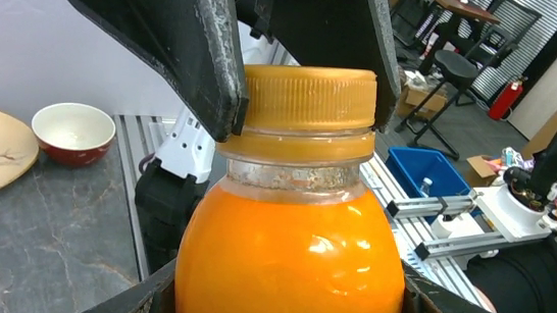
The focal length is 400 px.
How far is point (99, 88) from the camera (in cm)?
71.3
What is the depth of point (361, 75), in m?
0.09
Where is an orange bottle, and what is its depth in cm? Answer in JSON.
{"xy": [291, 275], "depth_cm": 8.5}
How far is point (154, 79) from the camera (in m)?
0.74
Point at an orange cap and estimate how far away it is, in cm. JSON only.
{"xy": [309, 113], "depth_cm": 8.6}
